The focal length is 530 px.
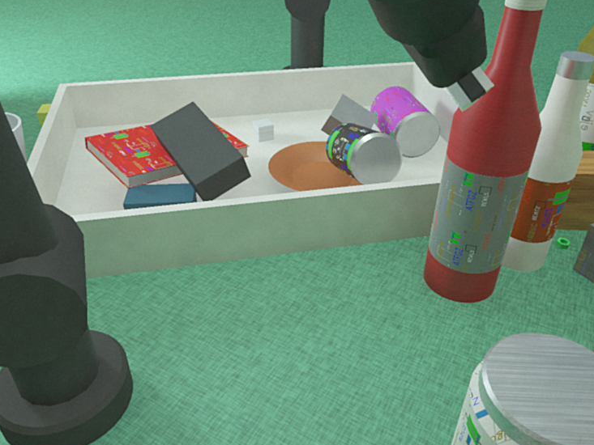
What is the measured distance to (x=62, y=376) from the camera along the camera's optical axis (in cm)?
39.4

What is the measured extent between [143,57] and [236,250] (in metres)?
0.761

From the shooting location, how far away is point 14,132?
0.633 meters

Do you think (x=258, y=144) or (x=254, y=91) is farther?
(x=254, y=91)

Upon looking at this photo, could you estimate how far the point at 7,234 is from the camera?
32.0 cm

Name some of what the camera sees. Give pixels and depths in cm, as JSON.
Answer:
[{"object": "can", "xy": [405, 120], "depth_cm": 76.3}, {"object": "bottle", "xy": [551, 165], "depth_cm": 51.8}, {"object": "box", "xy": [201, 152], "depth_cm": 61.1}]

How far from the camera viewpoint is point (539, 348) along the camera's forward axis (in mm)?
321

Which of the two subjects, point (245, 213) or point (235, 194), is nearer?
point (245, 213)

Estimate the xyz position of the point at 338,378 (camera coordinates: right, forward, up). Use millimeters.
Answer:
(36, 472, -138)

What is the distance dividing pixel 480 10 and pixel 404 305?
1.096ft

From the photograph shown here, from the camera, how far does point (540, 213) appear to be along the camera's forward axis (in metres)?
0.549

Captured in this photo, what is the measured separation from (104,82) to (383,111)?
44.1 centimetres

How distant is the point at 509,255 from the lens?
59.1cm

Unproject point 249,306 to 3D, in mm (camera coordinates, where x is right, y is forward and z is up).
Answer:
(-48, 545, -85)

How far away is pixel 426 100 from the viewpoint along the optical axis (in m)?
0.902

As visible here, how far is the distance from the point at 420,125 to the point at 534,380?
52.4 centimetres

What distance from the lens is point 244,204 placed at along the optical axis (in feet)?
1.855
